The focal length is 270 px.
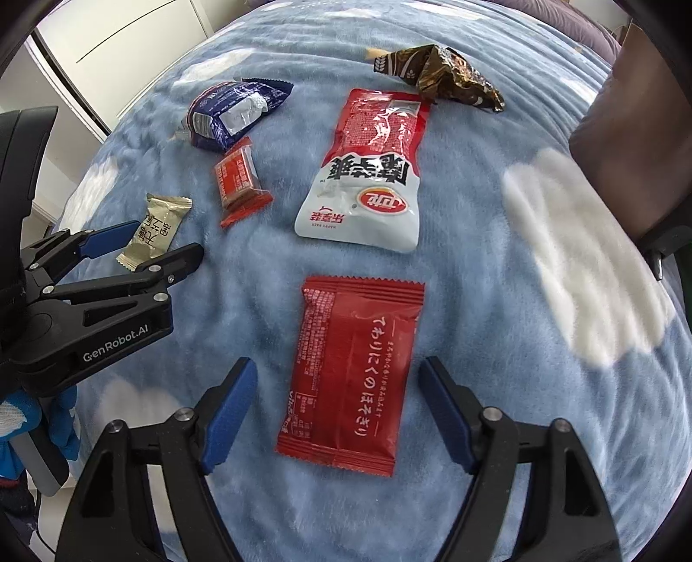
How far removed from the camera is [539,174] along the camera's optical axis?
0.409 feet

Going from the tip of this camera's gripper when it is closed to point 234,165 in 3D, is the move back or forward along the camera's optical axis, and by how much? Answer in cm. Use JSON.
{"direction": "forward", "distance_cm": 2.1}

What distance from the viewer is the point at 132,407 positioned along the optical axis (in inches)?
4.84

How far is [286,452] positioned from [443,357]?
85mm

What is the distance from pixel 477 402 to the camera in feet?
0.254

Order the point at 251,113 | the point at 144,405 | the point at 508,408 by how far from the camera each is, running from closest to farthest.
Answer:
1. the point at 508,408
2. the point at 144,405
3. the point at 251,113

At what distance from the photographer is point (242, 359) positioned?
112 mm

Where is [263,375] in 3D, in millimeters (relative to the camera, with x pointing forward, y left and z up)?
(122, 36, -42)

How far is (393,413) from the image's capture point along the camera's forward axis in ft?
0.338

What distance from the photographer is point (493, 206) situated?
12.4cm

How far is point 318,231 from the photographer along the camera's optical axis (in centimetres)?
13.3

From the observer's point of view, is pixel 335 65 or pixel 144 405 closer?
pixel 144 405

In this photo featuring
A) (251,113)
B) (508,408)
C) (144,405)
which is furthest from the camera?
(251,113)

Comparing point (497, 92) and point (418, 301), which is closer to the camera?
point (418, 301)

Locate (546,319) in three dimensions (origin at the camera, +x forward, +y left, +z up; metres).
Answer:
(0.103, -0.105, -0.015)

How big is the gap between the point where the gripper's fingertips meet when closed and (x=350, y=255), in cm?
5.4

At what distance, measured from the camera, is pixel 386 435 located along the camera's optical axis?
0.101 m

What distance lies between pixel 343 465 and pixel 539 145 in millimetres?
235

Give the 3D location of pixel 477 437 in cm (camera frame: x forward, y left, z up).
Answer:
(6.4, -4.2, -4.5)

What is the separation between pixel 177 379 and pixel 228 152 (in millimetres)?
154

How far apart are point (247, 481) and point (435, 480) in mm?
93

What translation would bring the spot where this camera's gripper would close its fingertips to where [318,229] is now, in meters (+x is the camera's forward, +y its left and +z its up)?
(0.004, 0.011, 0.067)

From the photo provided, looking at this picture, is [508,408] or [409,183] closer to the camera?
[508,408]

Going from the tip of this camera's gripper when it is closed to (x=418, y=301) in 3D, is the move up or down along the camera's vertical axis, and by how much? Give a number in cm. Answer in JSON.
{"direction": "up", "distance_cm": 3.1}

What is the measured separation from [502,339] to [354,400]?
73 millimetres

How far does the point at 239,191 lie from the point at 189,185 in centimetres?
6.1

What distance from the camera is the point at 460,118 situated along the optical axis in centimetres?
14.4
